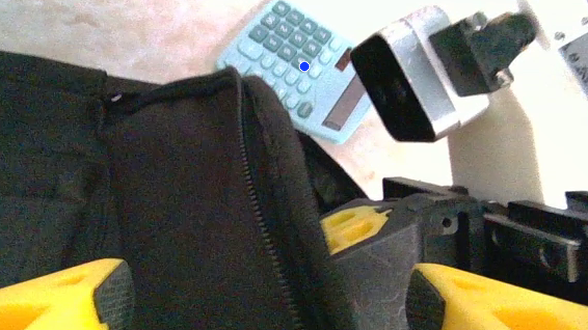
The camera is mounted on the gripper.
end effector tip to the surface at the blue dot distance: 32.4 cm
